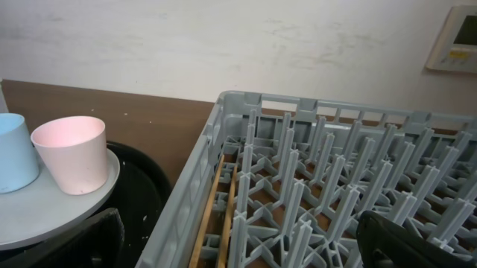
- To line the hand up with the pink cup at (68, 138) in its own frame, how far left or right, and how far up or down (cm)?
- Left by 22.5 centimetres, down by 6.9 centimetres
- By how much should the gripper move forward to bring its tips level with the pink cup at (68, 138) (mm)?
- 215 millimetres
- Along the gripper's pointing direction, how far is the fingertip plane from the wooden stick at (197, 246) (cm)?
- 10.5 centimetres
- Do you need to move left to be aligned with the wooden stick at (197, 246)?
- Yes
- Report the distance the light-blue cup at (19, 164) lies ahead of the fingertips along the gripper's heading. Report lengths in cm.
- 18.8 centimetres
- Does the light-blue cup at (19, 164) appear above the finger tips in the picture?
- Yes
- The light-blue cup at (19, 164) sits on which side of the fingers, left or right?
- Left
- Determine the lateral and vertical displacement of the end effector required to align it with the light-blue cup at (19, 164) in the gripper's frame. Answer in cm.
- Left by 27.9 centimetres, down by 9.2 centimetres
